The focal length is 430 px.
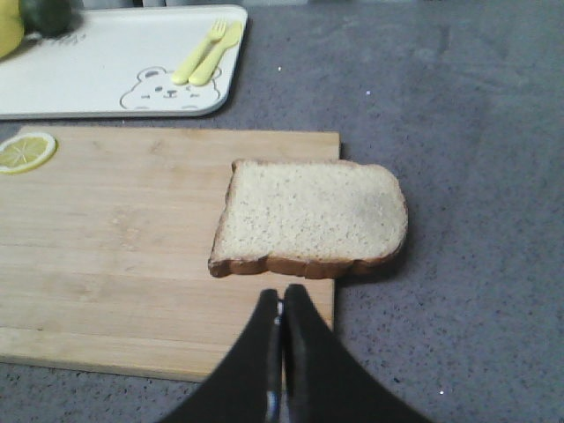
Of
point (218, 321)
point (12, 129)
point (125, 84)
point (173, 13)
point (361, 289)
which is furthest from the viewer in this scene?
point (173, 13)

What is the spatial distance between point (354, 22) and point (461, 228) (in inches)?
14.48

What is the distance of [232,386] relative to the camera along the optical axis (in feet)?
0.231

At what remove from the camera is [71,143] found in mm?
420

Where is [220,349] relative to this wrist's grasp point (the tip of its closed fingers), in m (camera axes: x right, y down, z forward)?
(-0.039, 0.060, 0.153)

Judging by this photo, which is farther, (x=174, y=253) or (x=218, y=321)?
(x=174, y=253)

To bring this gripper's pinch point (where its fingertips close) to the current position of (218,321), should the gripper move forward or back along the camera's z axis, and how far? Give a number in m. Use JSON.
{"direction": "forward", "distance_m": 0.166}

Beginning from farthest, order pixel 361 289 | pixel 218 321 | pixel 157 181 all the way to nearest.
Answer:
1. pixel 157 181
2. pixel 361 289
3. pixel 218 321

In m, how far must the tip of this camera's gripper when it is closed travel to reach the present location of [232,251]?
0.185

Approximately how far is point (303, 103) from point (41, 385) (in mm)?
343

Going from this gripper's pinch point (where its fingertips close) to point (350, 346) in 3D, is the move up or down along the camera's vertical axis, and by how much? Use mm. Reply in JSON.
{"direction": "down", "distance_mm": 62}

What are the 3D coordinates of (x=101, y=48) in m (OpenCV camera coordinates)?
(-0.234, -0.201, 0.577)

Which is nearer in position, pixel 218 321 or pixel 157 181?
pixel 218 321

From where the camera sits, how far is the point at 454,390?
0.259 metres

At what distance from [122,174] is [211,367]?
0.657 ft

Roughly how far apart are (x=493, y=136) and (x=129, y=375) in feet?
1.207

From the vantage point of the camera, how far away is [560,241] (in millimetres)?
326

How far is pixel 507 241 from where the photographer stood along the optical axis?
329 millimetres

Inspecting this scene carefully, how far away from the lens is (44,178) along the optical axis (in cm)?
38.6

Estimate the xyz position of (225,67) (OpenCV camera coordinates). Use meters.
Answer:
(-0.065, -0.161, 0.523)

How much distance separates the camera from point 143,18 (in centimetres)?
63.2

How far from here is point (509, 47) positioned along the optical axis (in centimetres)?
51.9

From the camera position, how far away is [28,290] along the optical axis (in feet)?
1.008

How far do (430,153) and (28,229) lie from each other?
13.67 inches

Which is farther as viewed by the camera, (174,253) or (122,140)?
(122,140)

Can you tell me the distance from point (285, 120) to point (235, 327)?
9.45 inches

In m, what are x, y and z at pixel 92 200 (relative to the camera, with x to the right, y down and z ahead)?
(-0.156, -0.001, 0.365)
